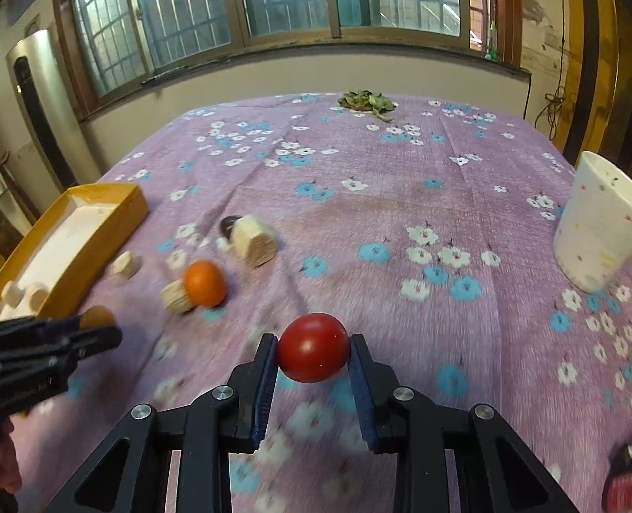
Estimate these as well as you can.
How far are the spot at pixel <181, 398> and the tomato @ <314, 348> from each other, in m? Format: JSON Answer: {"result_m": 0.110}
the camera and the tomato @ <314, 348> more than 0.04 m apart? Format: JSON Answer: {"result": true}
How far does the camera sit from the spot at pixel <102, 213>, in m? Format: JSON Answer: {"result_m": 0.314}
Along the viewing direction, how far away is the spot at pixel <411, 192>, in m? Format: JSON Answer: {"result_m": 0.260}
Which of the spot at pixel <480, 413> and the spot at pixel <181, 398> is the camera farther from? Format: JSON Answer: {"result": "spot at pixel <181, 398>"}
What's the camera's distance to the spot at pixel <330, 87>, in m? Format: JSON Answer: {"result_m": 1.065}
